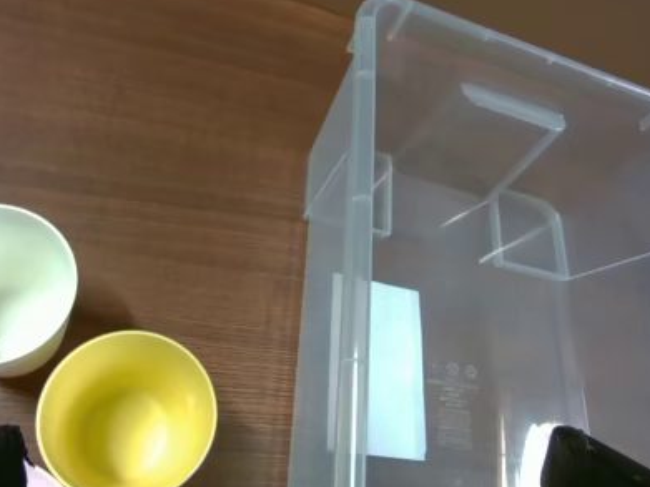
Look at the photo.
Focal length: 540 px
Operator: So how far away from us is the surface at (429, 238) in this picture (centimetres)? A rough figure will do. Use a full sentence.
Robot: Along the camera's viewing axis, the surface at (429, 238) is 44 cm out.
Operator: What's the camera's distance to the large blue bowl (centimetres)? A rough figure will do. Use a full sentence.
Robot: There isn't a large blue bowl in this view.
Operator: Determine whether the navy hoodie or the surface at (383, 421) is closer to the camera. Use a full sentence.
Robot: No navy hoodie in view, so I can't say.
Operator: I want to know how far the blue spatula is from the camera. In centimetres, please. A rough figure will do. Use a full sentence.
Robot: I don't see a blue spatula.
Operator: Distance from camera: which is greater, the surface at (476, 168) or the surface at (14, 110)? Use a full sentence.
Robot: Between the surface at (14, 110) and the surface at (476, 168), the one that lies farther from the camera is the surface at (476, 168).
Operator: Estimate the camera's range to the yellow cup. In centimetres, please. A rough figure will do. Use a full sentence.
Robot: The yellow cup sits 30 cm from the camera.
